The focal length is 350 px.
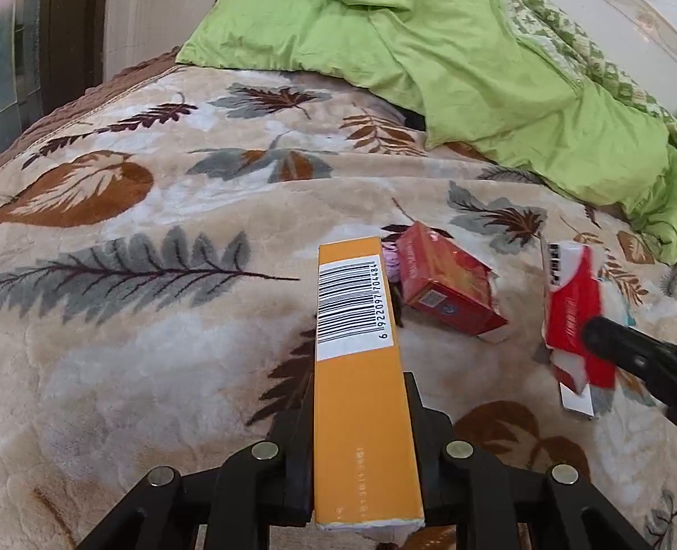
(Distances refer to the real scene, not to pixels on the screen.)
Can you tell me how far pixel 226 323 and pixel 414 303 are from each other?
0.342 ft

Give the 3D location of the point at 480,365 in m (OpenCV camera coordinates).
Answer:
(0.089, 0.056, 0.201)

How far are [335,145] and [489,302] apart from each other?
252mm

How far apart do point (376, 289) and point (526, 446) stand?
0.144m

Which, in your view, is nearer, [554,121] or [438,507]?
[438,507]

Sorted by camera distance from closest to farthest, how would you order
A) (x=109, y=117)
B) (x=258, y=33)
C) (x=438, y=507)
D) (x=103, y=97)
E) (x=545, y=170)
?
(x=438, y=507), (x=109, y=117), (x=103, y=97), (x=258, y=33), (x=545, y=170)

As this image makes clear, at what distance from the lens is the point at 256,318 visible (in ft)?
0.606

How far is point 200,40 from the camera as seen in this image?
471 mm

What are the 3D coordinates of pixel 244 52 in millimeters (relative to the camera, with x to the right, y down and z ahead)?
(-158, -362, 468)

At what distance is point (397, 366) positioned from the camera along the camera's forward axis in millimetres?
87

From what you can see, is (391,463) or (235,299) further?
(235,299)

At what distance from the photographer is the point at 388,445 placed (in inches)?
2.87

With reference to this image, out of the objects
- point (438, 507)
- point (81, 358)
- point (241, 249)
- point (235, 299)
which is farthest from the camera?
point (241, 249)

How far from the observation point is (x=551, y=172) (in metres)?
0.494

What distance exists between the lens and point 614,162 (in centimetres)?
46.3

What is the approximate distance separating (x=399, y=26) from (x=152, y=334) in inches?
19.57

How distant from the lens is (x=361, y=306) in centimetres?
10.5

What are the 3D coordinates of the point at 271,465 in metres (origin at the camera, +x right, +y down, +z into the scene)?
(-0.016, 0.044, 0.072)

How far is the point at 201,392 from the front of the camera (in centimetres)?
14.7

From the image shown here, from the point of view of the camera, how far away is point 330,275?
0.120 metres

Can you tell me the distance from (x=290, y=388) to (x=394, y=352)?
87 mm

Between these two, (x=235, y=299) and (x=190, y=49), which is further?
(x=190, y=49)

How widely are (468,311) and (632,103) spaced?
788mm
